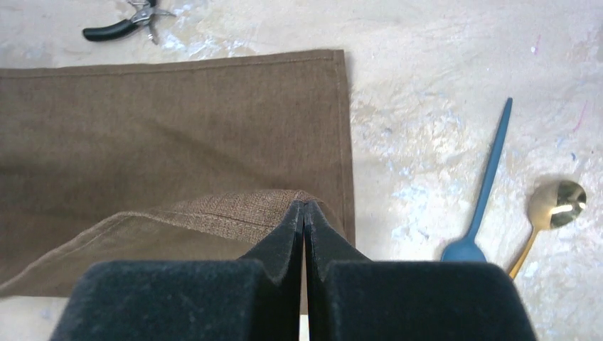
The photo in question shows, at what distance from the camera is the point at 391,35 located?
28.3 centimetres

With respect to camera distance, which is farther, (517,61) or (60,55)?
(60,55)

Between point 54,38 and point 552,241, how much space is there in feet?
1.769

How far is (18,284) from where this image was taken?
0.350 metres

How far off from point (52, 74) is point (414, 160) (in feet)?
1.285

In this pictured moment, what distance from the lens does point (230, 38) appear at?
0.996 ft

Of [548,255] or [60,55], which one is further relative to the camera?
[60,55]

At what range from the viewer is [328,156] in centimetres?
29.7

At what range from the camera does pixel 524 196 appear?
27.5cm

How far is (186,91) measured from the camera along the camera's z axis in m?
0.313

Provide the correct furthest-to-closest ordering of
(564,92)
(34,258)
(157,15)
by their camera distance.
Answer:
(34,258)
(157,15)
(564,92)

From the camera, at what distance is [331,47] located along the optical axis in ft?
0.954

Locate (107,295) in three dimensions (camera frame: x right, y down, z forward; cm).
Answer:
(-2.1, 1.2, 3.2)

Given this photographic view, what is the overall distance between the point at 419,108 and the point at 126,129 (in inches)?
11.69

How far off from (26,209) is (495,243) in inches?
19.46

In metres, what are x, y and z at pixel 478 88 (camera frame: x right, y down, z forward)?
(0.153, -0.079, 0.275)

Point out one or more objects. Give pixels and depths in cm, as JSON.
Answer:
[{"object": "gold spoon", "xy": [558, 202], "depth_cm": 25.2}, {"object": "blue spoon", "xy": [483, 192], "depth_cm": 27.7}]

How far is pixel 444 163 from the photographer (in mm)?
283
